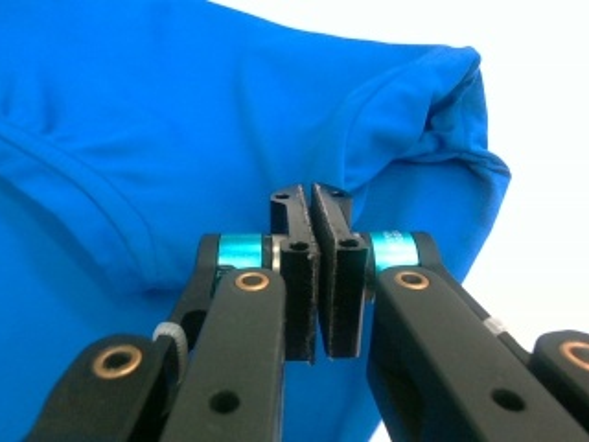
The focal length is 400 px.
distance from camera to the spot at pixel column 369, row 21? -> 0.23 metres
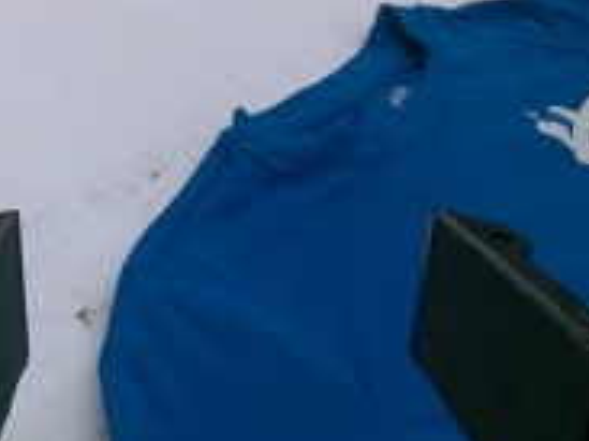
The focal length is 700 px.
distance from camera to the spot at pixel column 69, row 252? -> 0.24 metres
